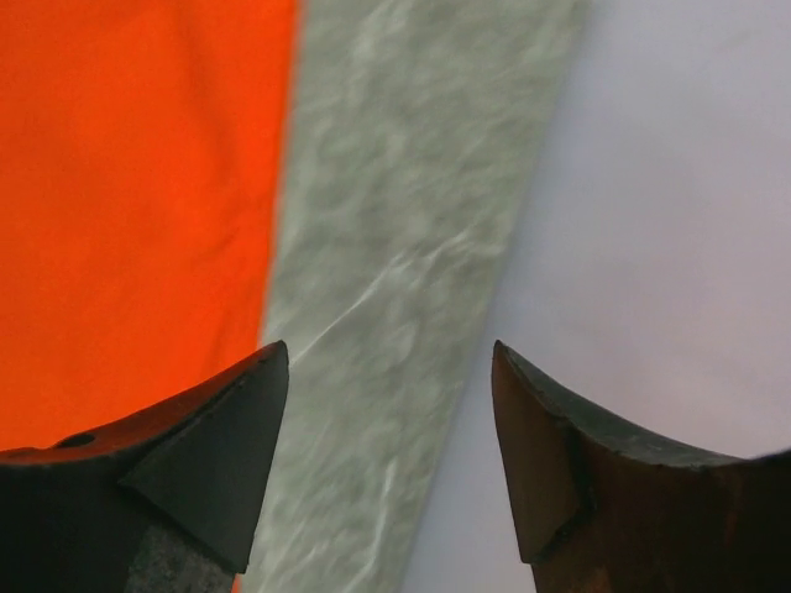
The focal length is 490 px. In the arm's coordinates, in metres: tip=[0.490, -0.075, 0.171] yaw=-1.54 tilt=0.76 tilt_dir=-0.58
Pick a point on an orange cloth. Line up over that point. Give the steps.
Orange cloth: pixel (143, 105)
Going straight down, the gripper lands at: (267, 261)
Gap right in the image ≈ -0.055 m
Gap up in the image ≈ 0.084 m
Image right, in the arm's axes = (cos(yaw), sin(yaw)) = (cos(-1.54), sin(-1.54)) = (0.031, -1.000)
Image up, in the arm's axes = (-sin(yaw), cos(yaw)) = (1.000, 0.031)
Move = gap right × image right + gap up × image up = -0.055 × (0.031, -1.000) + 0.084 × (1.000, 0.031) = (0.082, 0.058) m
Goal = tip + move = (0.490, -0.075) + (0.082, 0.058) = (0.572, -0.017) m
Distance to move = √(0.082² + 0.058²) = 0.100 m
Lined up already (within 0.02 m)? 0.100 ≥ 0.02, so no
